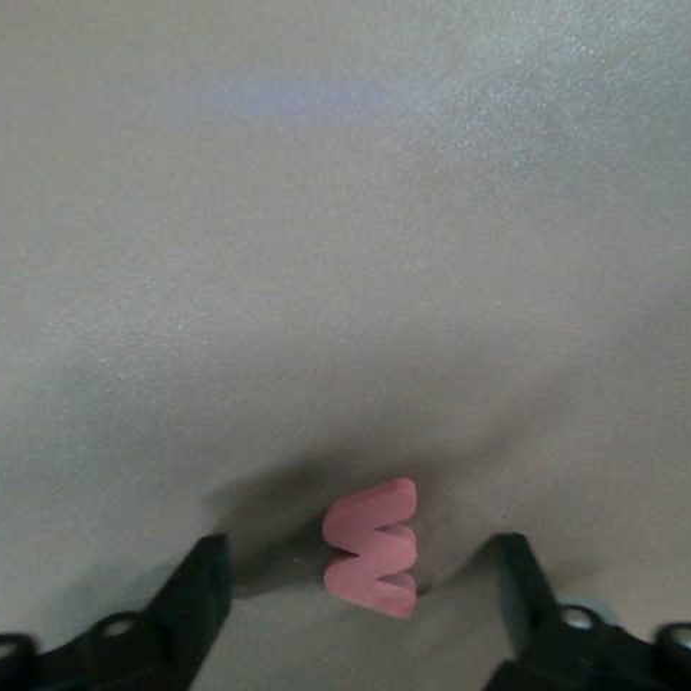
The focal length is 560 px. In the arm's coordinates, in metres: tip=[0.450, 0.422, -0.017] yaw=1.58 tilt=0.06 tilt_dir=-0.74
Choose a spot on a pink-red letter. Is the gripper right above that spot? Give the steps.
Pink-red letter: at (375, 549)
Spot straight below the gripper: (364, 550)
Error right in the image ≈ 0.005 m
Error up in the image ≈ 0.011 m
Image right, in the arm's axes = (cos(yaw), sin(yaw)) = (cos(1.58), sin(1.58)) = (-0.009, 1.000)
Image up, in the arm's axes = (-sin(yaw), cos(yaw)) = (-1.000, -0.009)
Move = error right × image right + error up × image up = 0.005 × (-0.009, 1.000) + 0.011 × (-1.000, -0.009) = (-0.011, 0.005) m
Goal = tip + move = (0.450, 0.422) + (-0.011, 0.005) = (0.439, 0.427) m
Distance to move = √((-0.011)² + 0.005²) = 0.012 m
Lined up (within 0.02 m)? 0.012 < 0.02, so yes
